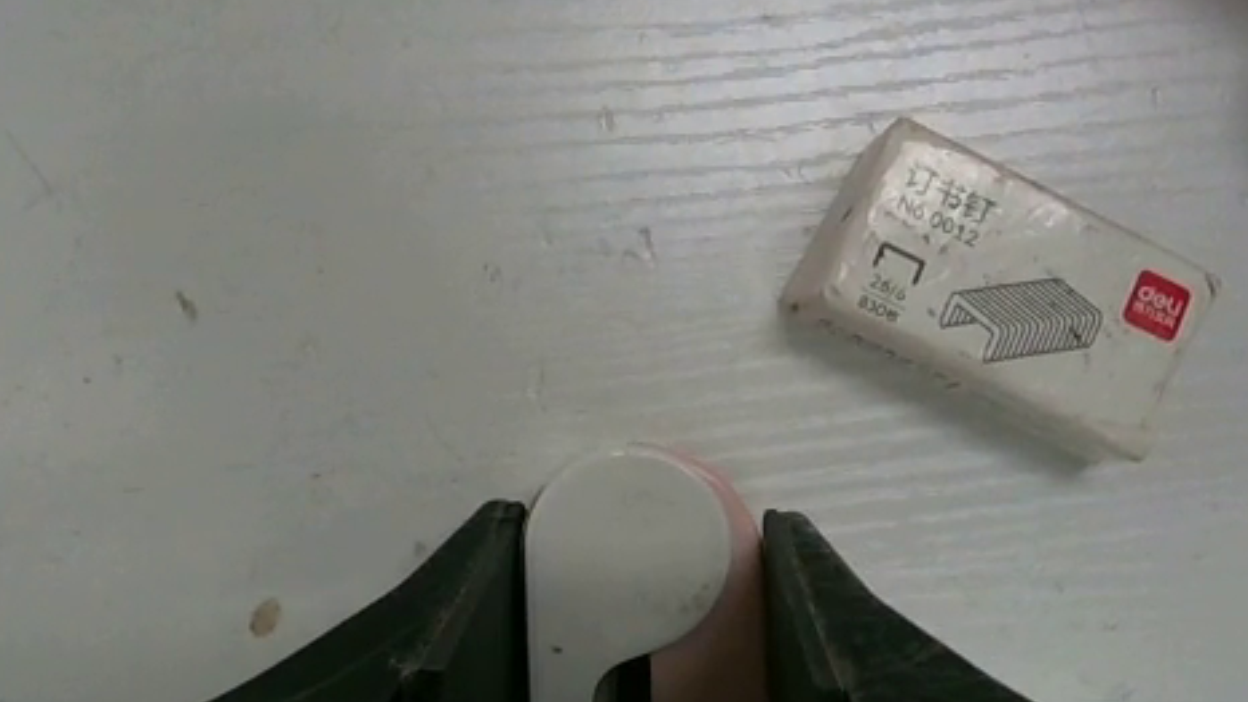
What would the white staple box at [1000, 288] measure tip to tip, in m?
0.055 meters
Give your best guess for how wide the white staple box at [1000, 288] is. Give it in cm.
3.1 centimeters
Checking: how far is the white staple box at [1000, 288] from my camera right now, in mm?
149 millimeters
